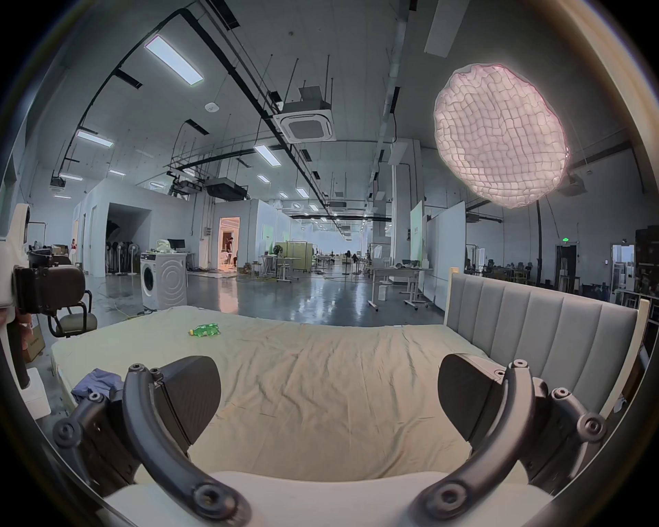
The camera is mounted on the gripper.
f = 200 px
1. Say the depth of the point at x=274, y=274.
roughly 6.44 m
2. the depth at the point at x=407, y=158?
roughly 5.71 m
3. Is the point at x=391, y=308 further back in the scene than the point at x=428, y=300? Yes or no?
no
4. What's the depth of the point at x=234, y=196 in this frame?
roughly 6.84 m
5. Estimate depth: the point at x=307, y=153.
roughly 6.80 m
